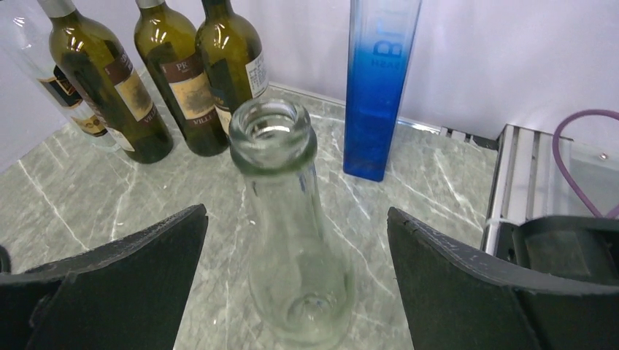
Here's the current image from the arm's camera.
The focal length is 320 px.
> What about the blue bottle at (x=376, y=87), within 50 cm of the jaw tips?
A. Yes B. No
A
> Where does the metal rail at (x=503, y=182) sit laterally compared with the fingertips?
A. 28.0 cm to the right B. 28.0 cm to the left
A
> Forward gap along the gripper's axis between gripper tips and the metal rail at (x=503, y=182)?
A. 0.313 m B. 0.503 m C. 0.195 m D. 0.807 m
C
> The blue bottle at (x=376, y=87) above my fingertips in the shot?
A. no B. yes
B
